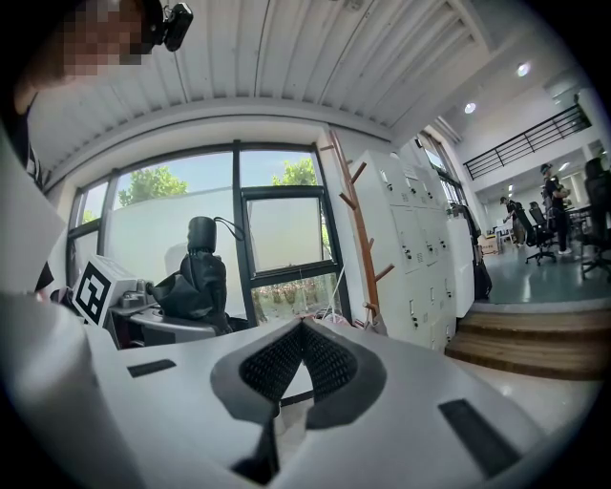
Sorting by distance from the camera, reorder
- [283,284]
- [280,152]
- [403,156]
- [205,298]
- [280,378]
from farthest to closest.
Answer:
1. [403,156]
2. [280,152]
3. [283,284]
4. [205,298]
5. [280,378]

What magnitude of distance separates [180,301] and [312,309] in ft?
4.69

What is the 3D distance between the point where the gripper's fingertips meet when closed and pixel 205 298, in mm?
106

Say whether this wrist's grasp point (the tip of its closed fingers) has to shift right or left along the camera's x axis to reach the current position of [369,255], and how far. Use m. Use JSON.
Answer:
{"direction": "right", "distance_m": 0.250}

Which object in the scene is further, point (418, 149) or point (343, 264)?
point (418, 149)

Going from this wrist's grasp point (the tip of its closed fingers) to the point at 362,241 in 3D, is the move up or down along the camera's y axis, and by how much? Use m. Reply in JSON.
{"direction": "up", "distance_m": 0.073}

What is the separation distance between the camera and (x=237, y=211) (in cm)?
118.8

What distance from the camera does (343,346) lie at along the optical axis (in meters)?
0.06

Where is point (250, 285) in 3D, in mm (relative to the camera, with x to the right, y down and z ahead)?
(-450, 321, 1139)

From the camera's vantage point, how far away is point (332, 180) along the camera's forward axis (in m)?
1.38

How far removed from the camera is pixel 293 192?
4.571 ft

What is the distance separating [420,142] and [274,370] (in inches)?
148.52

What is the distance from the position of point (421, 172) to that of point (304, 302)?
1.72 meters

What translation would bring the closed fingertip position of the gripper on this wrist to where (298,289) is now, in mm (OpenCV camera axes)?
(-55, 372, 1272)

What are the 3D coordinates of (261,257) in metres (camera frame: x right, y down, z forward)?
(-0.426, 0.106, 1.376)

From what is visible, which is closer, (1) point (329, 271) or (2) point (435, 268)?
(2) point (435, 268)

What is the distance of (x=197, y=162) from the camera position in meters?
1.20

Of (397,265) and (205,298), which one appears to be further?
(397,265)

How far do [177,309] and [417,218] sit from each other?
128.1 centimetres

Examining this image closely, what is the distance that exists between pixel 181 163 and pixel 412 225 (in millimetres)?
2226

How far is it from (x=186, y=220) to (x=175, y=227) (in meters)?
0.13

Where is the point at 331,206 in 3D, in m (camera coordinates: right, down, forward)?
(0.286, -0.420, 1.474)

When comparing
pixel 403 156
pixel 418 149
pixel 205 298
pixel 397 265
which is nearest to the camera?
pixel 205 298

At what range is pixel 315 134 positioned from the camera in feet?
4.75

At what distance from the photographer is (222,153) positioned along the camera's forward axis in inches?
50.52

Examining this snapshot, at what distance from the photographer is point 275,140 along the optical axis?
56.97 inches

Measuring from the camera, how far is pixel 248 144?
1365 millimetres
